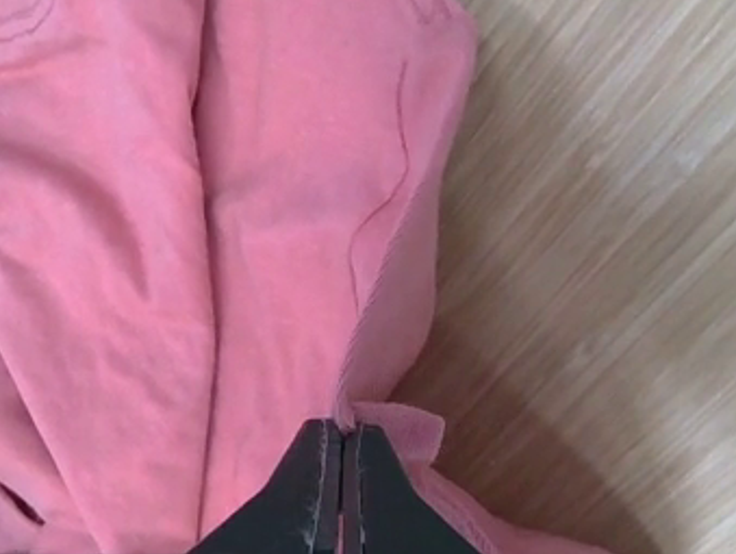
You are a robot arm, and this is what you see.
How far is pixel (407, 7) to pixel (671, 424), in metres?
Approximately 0.156 m.
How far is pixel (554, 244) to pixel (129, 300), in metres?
Approximately 0.163 m.
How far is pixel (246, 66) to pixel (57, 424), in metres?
Approximately 0.159 m.
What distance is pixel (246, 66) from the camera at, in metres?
The camera is 0.307 m from pixel (246, 66).
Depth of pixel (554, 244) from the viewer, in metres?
0.269 m from the camera.
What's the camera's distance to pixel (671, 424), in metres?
Depth: 0.260 m.
